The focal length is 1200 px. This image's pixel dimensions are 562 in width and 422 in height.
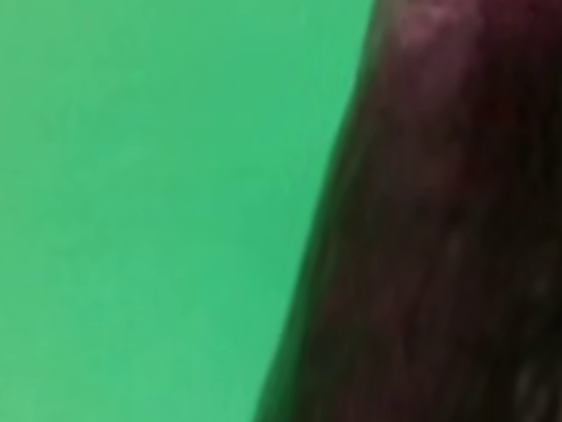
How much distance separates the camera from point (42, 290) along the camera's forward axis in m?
0.35

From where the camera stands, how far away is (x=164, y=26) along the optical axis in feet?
1.22

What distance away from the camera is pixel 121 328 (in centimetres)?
34.1

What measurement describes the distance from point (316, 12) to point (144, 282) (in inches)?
3.82

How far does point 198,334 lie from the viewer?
337 mm

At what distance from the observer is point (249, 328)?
0.34 metres

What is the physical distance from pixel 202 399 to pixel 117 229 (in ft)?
0.18

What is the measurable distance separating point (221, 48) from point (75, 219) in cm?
6.7

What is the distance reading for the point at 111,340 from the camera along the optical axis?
0.34 meters

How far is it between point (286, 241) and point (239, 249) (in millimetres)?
14

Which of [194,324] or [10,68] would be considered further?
[10,68]

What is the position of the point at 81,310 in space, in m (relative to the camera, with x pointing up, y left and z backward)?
(-0.028, 0.055, -0.344)

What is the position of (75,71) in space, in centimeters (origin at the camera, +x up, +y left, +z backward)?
(4.2, 6.1, -37.0)

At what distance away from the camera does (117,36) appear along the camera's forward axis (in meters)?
0.37

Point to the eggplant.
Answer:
(547,261)

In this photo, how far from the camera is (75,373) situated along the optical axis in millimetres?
338
